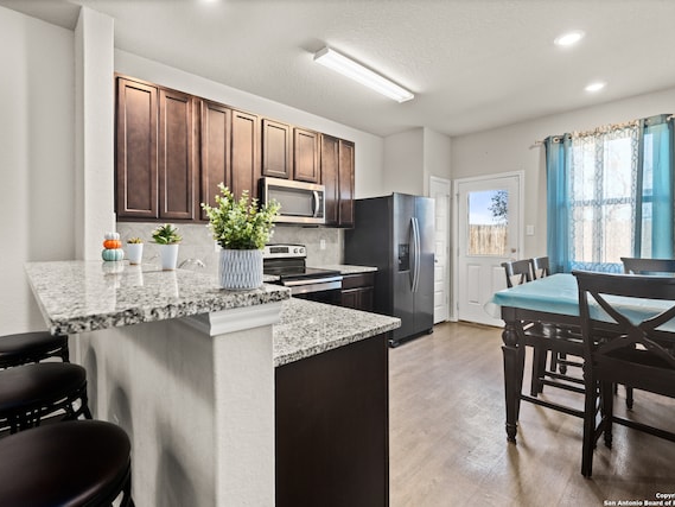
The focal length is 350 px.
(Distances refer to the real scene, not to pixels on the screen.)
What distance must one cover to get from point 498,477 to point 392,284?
2409 mm

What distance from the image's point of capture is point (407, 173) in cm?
500

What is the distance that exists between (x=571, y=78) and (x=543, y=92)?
0.30 metres

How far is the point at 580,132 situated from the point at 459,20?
255 centimetres

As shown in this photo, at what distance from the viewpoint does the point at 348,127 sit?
480cm

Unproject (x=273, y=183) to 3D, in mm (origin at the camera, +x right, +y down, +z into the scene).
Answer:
(-617, -669, 3339)

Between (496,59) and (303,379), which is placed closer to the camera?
(303,379)

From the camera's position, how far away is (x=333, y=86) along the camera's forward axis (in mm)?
3481

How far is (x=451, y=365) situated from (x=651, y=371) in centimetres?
188

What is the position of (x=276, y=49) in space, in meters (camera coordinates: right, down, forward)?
(-0.49, -1.64, 2.81)

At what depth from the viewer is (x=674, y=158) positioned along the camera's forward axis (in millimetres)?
3580

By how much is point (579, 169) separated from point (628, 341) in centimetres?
314

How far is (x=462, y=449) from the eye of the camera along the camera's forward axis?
2080 millimetres

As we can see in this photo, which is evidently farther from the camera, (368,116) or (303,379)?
(368,116)

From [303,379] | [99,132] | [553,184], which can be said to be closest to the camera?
[303,379]

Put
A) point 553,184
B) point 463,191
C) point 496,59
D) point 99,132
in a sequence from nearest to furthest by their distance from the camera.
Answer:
point 99,132
point 496,59
point 553,184
point 463,191

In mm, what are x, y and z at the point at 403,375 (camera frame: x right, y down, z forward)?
(590, 1093, 3164)

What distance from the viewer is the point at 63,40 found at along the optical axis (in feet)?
8.05

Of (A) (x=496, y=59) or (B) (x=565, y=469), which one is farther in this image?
(A) (x=496, y=59)

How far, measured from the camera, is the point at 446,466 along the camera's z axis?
1.93m

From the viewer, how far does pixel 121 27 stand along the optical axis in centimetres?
246

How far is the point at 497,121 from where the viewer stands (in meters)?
4.61

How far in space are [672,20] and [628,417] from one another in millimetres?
2767
